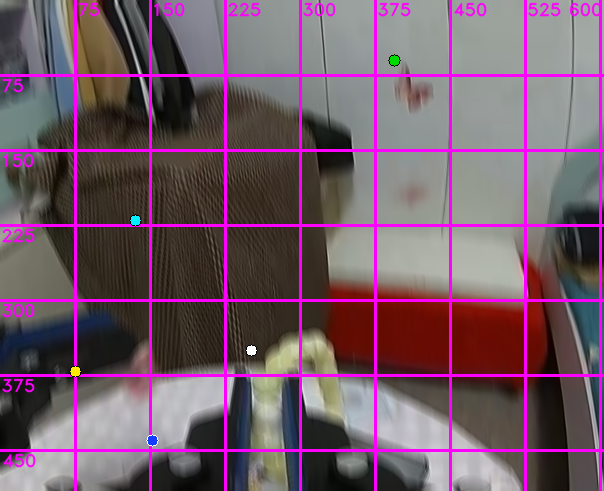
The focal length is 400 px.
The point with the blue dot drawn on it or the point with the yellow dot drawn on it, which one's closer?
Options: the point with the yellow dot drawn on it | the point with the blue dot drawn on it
the point with the yellow dot drawn on it
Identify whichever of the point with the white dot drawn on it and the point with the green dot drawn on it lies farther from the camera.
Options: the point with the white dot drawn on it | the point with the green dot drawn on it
the point with the green dot drawn on it
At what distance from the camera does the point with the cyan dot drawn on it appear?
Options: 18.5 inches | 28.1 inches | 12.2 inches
28.1 inches
